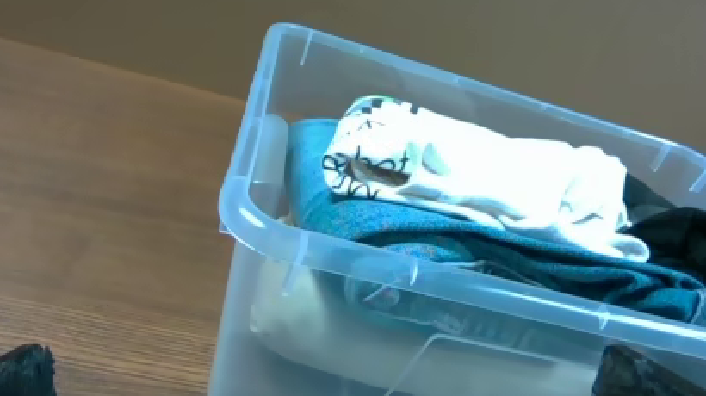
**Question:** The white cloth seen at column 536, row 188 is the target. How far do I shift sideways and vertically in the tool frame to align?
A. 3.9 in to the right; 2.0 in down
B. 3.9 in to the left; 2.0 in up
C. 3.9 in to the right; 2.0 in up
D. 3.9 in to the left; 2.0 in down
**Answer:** A

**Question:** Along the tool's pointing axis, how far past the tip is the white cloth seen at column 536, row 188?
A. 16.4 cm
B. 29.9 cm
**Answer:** A

